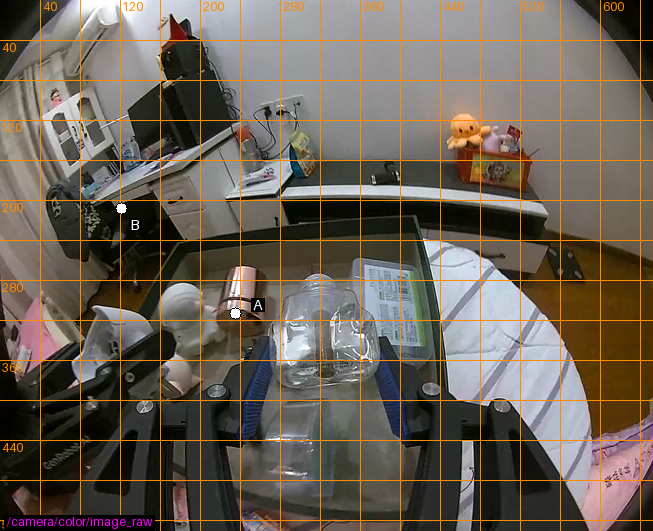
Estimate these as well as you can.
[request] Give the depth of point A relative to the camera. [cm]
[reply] Its depth is about 20.7 centimeters.
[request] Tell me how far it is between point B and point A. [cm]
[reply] Around 186.7 centimeters, point to point.
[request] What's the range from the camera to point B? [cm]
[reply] The camera is 134.1 centimeters from point B.
